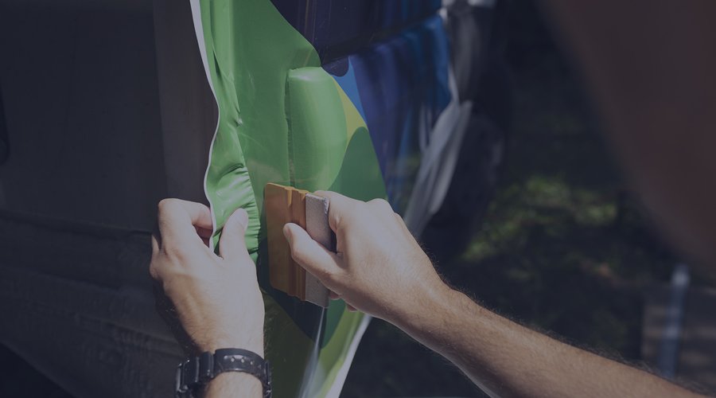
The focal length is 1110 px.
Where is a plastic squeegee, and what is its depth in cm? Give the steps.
Location: (280, 247)
Edge pixels: (289, 187), (302, 300)
Size in the image = √((302 − 289)² + (300 − 187)²) = 114 px
Actual size ≈ 9.8 cm
Distance from the camera = focal length × actual size / size in the image = 1110 × 9.8 / 114 = 95.4 cm
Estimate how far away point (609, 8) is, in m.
0.581
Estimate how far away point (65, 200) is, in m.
1.015
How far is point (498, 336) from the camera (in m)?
0.969
